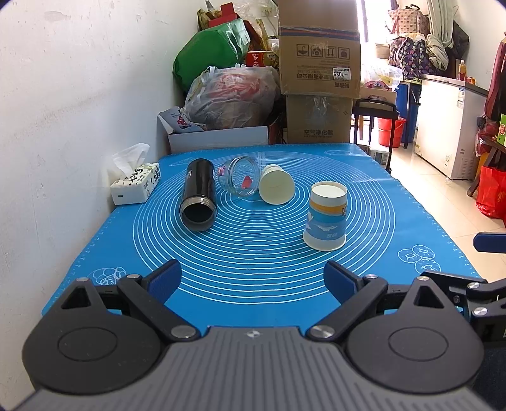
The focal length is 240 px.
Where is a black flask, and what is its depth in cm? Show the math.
Pixel: (199, 194)
Opposite edges: (183, 192), (215, 198)
Apparent size = sqrt((215 - 183)^2 + (198 - 192)^2) = 33 px
True size: about 5.8 cm
Distance from the camera = focal length * true size / apparent size = 240 * 5.8 / 33 = 42.2 cm
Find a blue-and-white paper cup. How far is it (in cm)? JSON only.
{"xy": [326, 217], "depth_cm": 31.5}
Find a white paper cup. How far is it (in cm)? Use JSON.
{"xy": [277, 184], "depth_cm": 44.3}
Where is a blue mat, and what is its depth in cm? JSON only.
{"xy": [253, 272], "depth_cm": 31.4}
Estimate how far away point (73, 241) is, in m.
0.361
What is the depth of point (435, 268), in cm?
26.7
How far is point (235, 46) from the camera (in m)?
0.854
